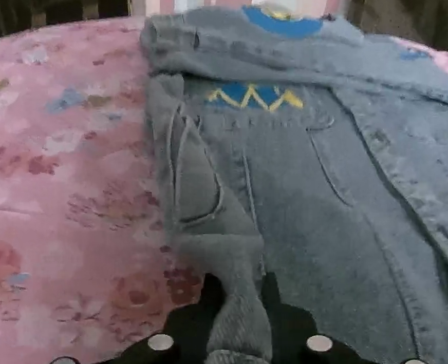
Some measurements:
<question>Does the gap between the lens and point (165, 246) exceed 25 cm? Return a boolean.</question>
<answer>false</answer>
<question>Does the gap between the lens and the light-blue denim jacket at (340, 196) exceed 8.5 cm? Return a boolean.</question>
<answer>true</answer>
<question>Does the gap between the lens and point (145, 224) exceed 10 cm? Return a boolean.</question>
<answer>true</answer>
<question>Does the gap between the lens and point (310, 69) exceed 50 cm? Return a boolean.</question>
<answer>false</answer>
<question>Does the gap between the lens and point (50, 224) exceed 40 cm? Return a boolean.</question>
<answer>false</answer>
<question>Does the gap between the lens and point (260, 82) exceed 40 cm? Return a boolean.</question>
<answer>false</answer>
